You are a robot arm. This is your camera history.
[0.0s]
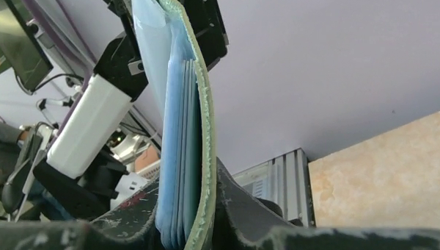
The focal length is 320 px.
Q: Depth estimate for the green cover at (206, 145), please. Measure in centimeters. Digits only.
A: 8.4
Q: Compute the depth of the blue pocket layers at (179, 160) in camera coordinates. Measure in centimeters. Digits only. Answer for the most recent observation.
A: 8.1
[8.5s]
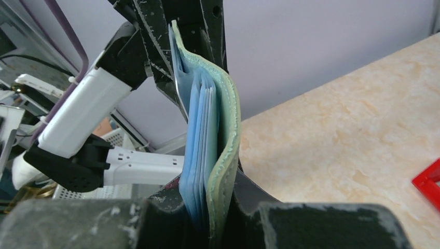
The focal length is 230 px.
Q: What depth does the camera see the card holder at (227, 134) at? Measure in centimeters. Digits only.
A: 8.1
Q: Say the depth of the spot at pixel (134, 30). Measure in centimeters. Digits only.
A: 26.5
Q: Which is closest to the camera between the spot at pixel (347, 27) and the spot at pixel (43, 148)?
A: spot at pixel (43, 148)
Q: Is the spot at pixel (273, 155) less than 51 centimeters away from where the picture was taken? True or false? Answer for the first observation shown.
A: False
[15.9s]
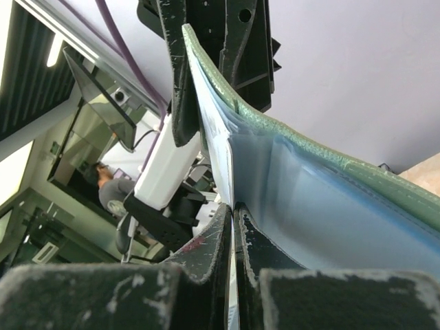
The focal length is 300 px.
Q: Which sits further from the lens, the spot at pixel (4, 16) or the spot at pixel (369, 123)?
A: spot at pixel (4, 16)
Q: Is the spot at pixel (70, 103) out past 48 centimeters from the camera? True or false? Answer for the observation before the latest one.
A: False
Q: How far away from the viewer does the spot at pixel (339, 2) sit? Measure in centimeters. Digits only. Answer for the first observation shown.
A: 58.4
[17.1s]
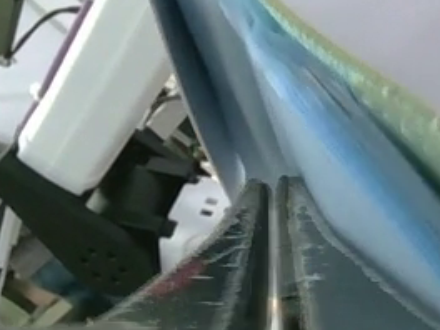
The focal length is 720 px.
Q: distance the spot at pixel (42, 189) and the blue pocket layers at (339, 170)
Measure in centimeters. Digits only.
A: 37.5
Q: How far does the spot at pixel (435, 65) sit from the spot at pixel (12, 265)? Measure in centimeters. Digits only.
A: 44.1
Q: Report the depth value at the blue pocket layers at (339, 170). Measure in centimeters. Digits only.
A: 11.9
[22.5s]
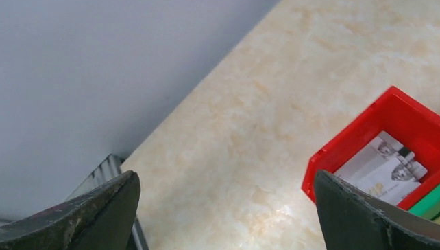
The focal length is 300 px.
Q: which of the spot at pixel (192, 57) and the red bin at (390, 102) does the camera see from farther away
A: spot at pixel (192, 57)
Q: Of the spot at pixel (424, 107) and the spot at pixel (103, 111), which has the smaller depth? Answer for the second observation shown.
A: spot at pixel (103, 111)
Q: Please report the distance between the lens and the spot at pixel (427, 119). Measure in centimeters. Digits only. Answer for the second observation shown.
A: 50.6
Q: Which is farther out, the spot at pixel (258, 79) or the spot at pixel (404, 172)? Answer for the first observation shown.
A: spot at pixel (258, 79)
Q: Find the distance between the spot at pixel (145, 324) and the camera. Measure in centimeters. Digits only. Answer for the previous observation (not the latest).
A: 7.8
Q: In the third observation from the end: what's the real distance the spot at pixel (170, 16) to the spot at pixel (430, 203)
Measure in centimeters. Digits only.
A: 17.9
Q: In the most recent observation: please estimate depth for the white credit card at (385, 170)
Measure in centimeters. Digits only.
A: 37.6
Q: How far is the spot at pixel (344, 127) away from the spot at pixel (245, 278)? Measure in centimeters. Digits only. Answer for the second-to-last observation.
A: 3.5
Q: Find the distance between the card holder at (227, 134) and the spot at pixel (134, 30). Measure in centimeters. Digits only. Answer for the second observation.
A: 24.2
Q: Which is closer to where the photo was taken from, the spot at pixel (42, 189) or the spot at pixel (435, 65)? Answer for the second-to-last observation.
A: spot at pixel (42, 189)
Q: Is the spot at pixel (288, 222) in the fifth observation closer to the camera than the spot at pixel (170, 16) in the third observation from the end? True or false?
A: False
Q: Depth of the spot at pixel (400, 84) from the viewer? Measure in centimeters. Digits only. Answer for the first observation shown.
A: 65.0
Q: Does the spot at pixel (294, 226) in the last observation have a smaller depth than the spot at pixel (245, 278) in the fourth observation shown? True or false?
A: False
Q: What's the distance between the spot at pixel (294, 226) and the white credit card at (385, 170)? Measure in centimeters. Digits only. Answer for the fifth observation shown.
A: 15.4
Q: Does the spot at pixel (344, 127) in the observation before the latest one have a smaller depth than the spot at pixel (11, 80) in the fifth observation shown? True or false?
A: True
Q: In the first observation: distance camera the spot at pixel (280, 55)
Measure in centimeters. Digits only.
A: 65.8
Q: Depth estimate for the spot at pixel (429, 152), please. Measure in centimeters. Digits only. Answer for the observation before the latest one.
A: 10.7
